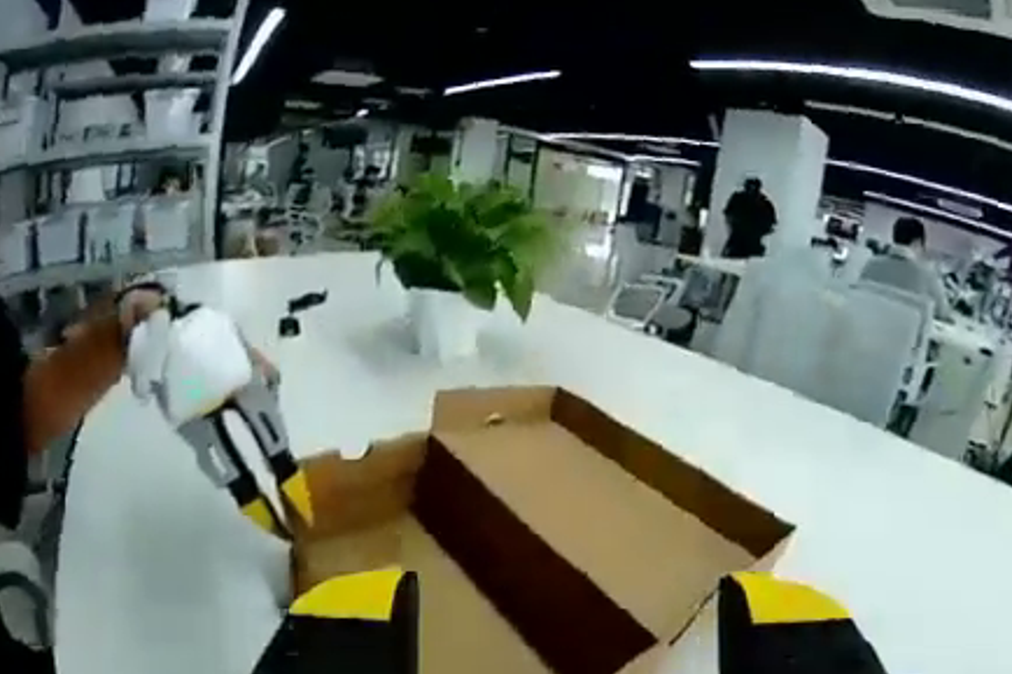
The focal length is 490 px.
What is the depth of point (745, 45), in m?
3.010
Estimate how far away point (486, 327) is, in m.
1.088
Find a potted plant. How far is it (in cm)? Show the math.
Pixel: (462, 243)
Opposite edges: (404, 284), (547, 216)
Size in pixels = √((547 - 404)² + (284 - 216)²) = 158 px
Physical size ≈ 27.3 cm
Depth = focal length × physical size / size in pixels = 490 × 27.3 / 158 = 84.7 cm
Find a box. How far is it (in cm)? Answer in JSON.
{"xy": [567, 546], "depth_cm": 33.4}
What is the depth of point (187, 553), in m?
0.338
